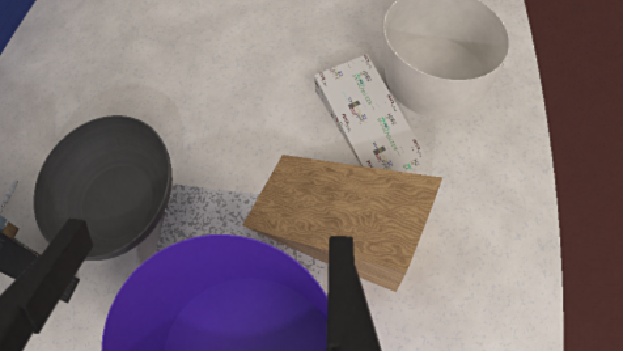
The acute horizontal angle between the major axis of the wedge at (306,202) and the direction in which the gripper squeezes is 23°.
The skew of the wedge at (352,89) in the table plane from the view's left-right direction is 65°.
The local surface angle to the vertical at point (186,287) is 3°.
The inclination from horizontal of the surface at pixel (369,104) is 13°.
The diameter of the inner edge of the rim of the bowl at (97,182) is 18.5 cm.
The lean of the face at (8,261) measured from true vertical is 0°.
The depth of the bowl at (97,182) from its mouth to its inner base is 5.5 cm.
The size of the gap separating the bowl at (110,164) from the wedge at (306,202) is 9.1 cm.
